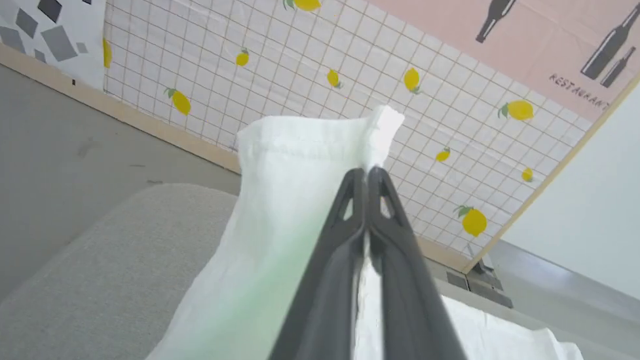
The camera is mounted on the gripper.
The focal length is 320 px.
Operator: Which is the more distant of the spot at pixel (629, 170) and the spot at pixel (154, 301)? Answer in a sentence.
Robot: Of the spot at pixel (629, 170) and the spot at pixel (154, 301), the one farther from the camera is the spot at pixel (629, 170).
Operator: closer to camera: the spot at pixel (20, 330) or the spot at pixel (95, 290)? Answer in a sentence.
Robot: Weighing the spot at pixel (20, 330) against the spot at pixel (95, 290) for camera distance, the nearer is the spot at pixel (20, 330).
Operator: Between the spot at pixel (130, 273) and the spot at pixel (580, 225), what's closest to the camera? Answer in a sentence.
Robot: Between the spot at pixel (130, 273) and the spot at pixel (580, 225), the one closer to the camera is the spot at pixel (130, 273).
